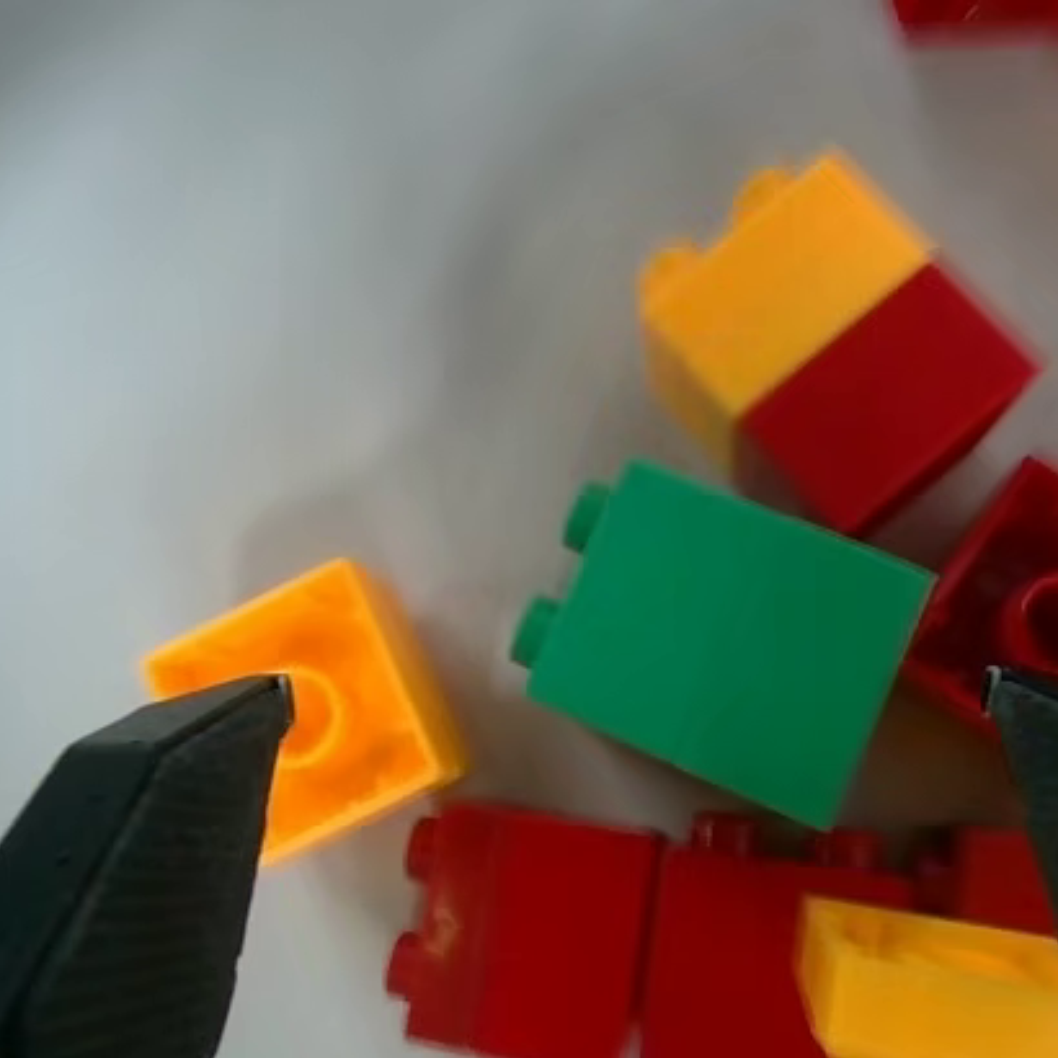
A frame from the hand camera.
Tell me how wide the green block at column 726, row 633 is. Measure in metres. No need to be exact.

About 0.04 m

